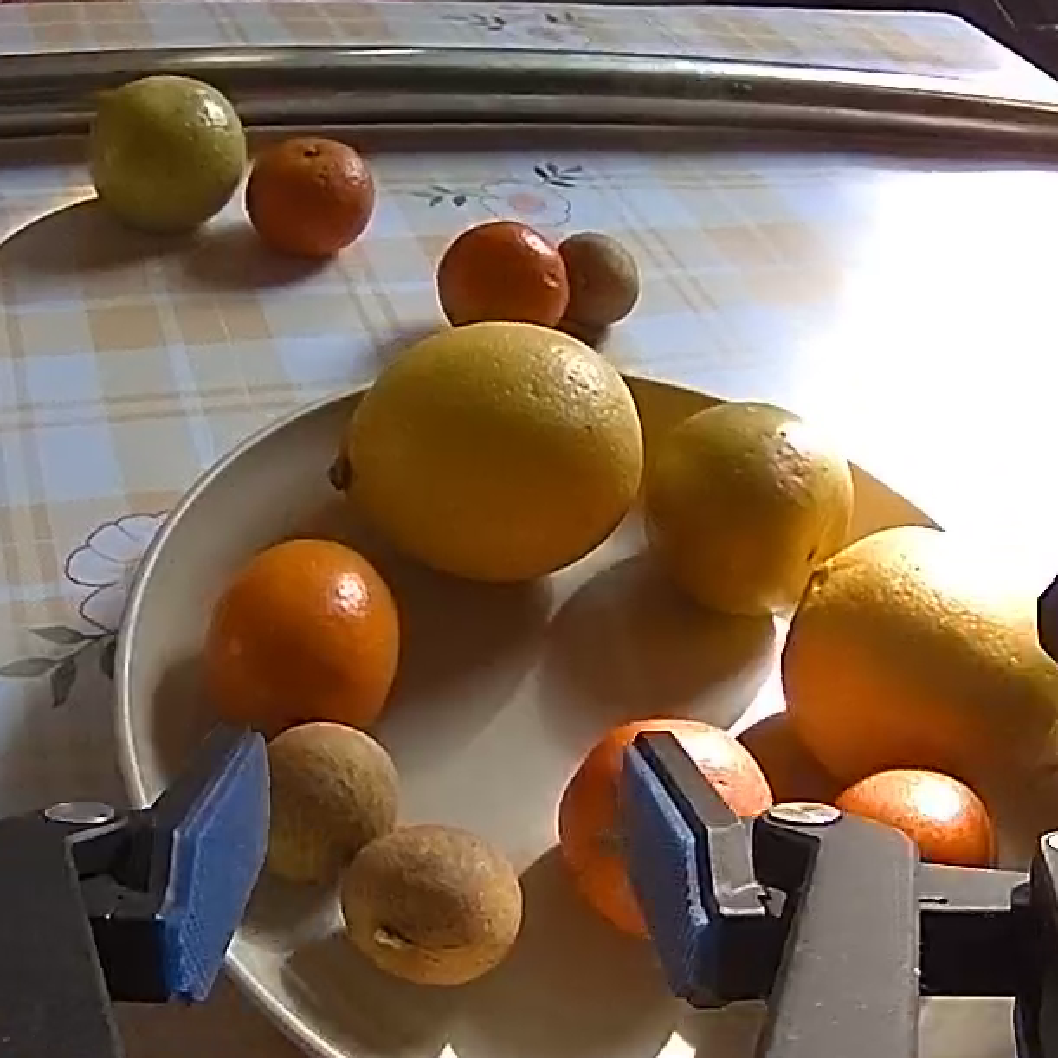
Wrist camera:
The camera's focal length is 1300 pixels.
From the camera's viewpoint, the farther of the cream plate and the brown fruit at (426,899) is the cream plate.
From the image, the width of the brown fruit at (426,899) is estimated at 1.1 inches.
